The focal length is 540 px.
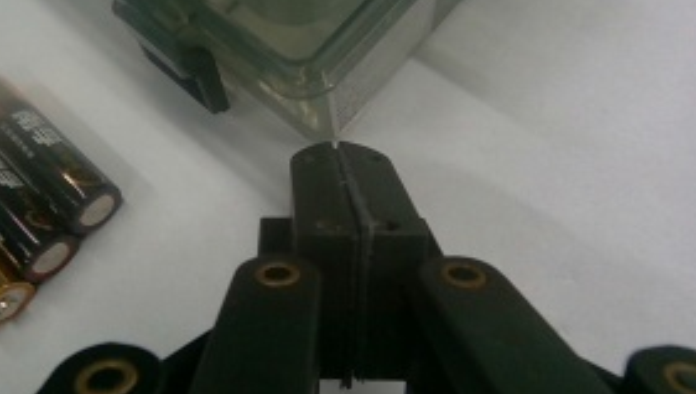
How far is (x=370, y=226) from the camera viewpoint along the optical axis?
0.08 m

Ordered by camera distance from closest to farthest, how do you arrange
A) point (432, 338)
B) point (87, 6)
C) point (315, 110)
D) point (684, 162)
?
1. point (432, 338)
2. point (315, 110)
3. point (684, 162)
4. point (87, 6)

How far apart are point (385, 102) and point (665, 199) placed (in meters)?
0.06

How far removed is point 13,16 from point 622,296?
0.567 ft

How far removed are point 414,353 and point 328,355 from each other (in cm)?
1.3

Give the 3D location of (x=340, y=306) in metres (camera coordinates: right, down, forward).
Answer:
(-0.001, 0.016, 0.080)

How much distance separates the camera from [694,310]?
11.6 centimetres

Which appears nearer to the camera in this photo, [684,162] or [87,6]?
[684,162]

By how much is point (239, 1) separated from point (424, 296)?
0.05 metres

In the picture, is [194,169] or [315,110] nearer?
[315,110]

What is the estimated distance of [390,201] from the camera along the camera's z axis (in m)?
0.09

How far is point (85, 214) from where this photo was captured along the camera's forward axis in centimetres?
11.6

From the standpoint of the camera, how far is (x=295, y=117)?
0.329 feet

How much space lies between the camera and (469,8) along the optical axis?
13.8 centimetres

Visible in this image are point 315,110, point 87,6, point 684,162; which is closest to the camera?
point 315,110

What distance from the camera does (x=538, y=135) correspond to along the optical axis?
0.13 meters

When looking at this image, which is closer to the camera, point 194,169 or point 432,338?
point 432,338

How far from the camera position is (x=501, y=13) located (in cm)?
13.7

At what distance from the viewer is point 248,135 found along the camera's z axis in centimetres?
13.1

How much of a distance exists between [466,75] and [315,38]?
0.189 ft

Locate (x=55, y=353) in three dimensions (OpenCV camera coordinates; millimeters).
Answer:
(-67, 36, 118)

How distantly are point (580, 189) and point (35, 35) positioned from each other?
0.15 m

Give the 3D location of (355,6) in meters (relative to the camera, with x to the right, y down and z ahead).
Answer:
(0.001, -0.032, 0.089)
